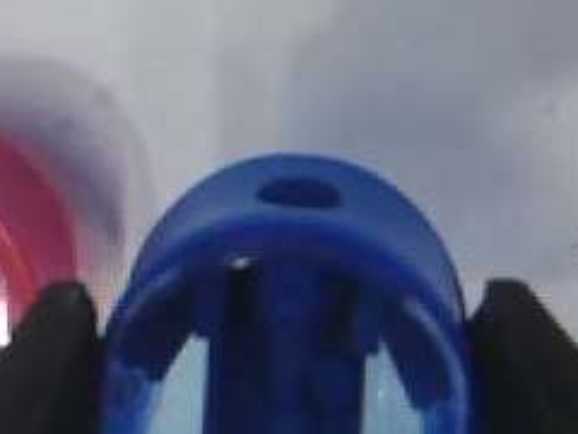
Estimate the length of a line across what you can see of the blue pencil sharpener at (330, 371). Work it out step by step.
True size ≈ 3.2 cm
Endpoints: (107, 363), (470, 377)
Size in the image = sqrt((470 - 107)^2 + (377 - 363)^2) = 363 px
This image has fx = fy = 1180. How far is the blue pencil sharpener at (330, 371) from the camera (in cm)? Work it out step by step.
Depth = focal length * true size / size in the image = 1180 * 3.2 / 363 = 10.4 cm
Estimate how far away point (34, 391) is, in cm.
9.4
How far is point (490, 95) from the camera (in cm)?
14.4
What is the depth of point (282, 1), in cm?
14.5
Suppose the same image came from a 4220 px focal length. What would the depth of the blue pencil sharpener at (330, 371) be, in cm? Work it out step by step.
Depth = focal length * true size / size in the image = 4220 * 3.2 / 363 = 37.2 cm
